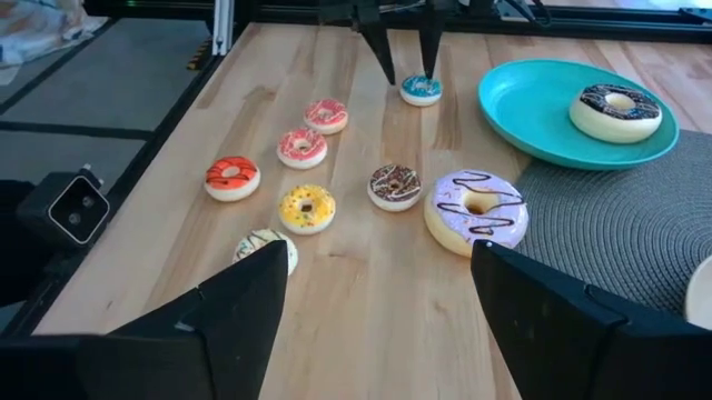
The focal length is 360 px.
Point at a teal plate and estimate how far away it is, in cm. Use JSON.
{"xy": [530, 88], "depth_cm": 44.9}
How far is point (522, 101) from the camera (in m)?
0.430
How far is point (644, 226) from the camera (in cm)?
31.3
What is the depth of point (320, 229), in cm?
30.3
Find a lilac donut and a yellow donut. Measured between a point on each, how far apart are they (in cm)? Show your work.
Lilac donut: pixel (475, 206), depth ≈ 30.5 cm
Yellow donut: pixel (307, 205), depth ≈ 31.4 cm
Gap in the image plane ≈ 14.2 cm
Depth gap = 31.4 - 30.5 = 0.9 cm
Total distance = √(gap in the image plane² + depth gap²) = √(14.2² + 0.9²) = 14.2 cm
